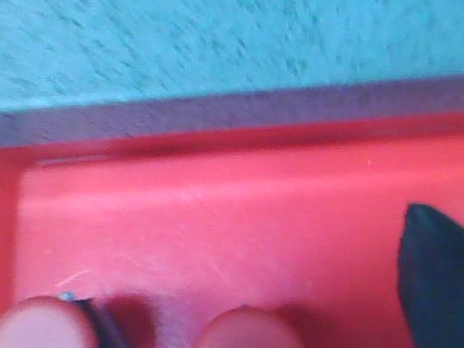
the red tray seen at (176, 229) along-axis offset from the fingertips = 145 mm
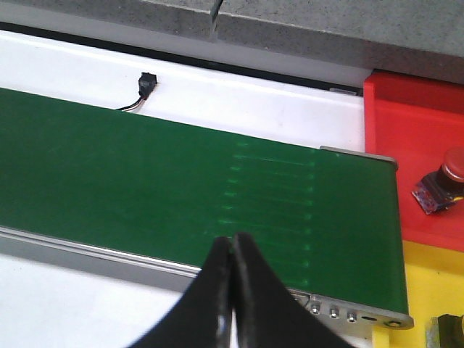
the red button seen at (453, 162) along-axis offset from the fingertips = 238 mm
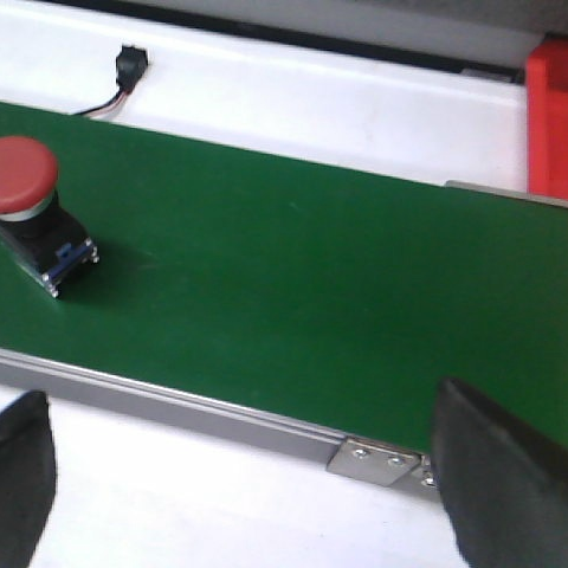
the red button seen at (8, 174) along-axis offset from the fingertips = 124 mm
